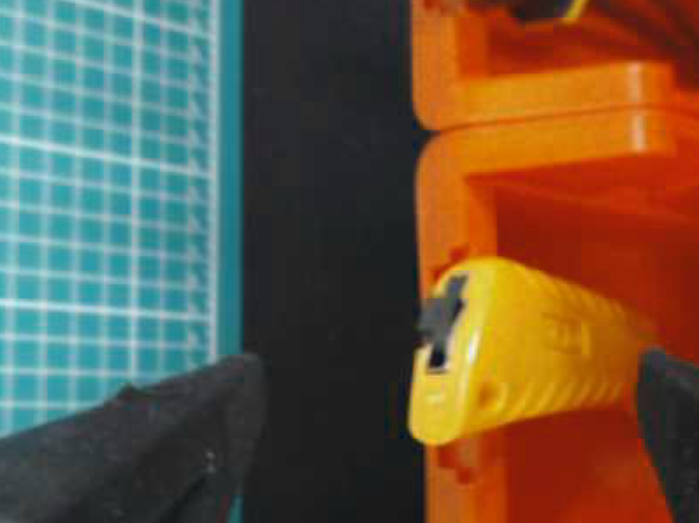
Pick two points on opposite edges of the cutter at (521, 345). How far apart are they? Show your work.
Physical size ≈ 3.7 cm
Edge pixels: (500, 256), (539, 417)
Size in the image = √((539 - 500)² + (417 - 256)²) = 166 px
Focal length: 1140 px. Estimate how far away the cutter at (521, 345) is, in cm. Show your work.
Distance = focal length · physical size / size in the image = 1140 · 3.7 / 166 = 25.4 cm
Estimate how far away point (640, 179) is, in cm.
25.8
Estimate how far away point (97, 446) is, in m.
0.107
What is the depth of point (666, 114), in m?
0.243
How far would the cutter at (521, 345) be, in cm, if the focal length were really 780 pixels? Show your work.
Distance = focal length · physical size / size in the image = 780 · 3.7 / 166 = 17.4 cm
